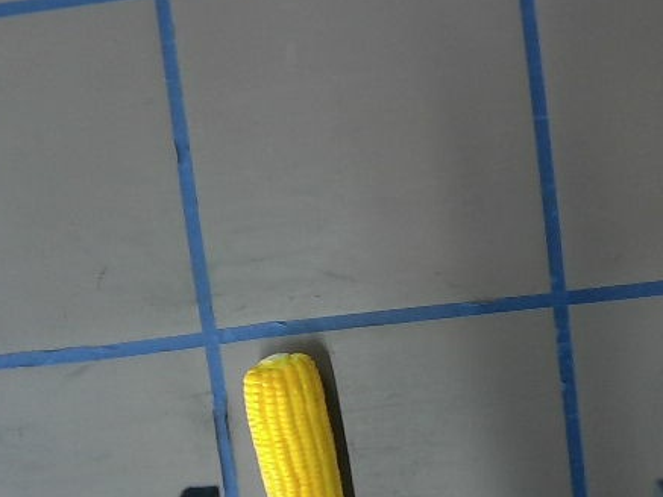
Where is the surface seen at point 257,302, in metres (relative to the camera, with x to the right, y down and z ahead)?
(-0.051, 0.037, 0.488)

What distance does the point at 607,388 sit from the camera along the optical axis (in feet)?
1.52

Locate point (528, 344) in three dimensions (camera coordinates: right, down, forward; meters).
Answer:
(0.134, 0.065, 0.468)

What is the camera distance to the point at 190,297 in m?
0.49

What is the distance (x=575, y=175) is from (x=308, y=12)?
0.21 m

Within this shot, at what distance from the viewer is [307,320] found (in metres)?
0.48

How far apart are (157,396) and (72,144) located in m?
0.18

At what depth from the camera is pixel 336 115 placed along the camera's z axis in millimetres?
472

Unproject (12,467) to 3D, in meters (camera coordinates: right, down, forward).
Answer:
(-0.227, 0.157, 0.518)

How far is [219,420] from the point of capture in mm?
499

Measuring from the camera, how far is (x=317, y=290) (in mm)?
483

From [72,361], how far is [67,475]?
0.08 meters

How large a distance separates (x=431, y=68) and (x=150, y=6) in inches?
7.61

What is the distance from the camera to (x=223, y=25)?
475 millimetres

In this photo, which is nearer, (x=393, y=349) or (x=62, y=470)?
(x=393, y=349)

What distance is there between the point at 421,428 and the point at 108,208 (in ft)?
0.86

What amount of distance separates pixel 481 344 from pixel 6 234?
338mm

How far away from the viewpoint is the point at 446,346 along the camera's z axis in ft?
1.56

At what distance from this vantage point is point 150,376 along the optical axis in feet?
1.64

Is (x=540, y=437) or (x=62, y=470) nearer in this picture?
(x=540, y=437)

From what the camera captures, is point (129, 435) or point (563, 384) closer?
point (563, 384)
